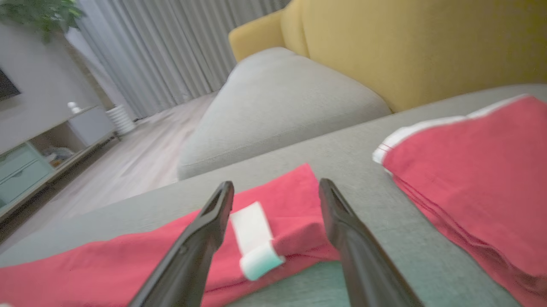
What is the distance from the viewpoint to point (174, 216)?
10.32 inches

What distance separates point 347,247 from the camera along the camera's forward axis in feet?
0.239

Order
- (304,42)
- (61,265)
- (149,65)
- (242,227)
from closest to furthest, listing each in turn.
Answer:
1. (242,227)
2. (61,265)
3. (304,42)
4. (149,65)

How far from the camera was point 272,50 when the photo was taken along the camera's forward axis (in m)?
1.961

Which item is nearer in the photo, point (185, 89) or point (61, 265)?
point (61, 265)

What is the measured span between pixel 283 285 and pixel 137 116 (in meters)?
4.189

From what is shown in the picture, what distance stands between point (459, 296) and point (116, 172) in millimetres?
2102

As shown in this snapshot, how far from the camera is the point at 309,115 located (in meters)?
0.484

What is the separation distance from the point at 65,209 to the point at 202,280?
6.625 ft

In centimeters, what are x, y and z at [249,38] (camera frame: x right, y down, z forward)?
(-27.4, -148.8, 234.1)

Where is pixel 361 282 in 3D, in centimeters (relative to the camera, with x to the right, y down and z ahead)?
(2.6, 3.3, 6.2)

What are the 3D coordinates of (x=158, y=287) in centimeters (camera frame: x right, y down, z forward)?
(-3.2, 3.3, 5.8)

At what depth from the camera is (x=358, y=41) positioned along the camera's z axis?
58.4cm

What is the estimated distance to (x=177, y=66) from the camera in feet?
10.433

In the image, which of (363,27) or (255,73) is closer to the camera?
(363,27)

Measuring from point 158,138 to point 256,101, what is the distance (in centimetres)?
184.9

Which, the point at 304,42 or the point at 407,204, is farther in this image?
the point at 304,42

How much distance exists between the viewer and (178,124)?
233.4 centimetres

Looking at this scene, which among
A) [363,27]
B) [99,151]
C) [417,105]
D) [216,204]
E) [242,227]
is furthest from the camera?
[99,151]

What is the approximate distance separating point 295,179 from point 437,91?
39.6 centimetres

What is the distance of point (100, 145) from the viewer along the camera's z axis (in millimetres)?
2832

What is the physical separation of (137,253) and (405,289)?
0.217 metres

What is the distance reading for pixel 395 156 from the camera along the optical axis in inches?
7.16
